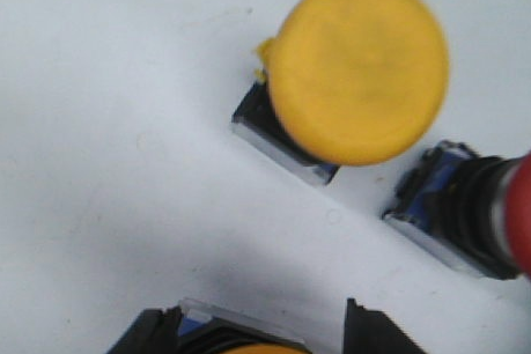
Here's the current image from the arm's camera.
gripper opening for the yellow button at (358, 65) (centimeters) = 3.8
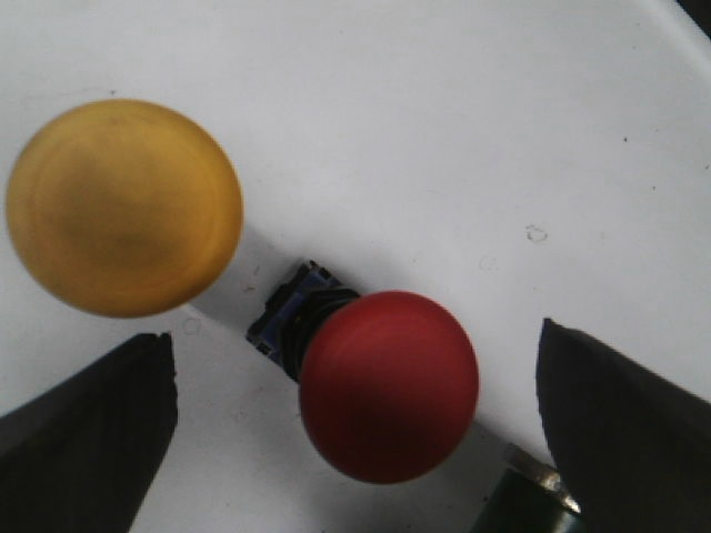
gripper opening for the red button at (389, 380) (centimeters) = 3.8
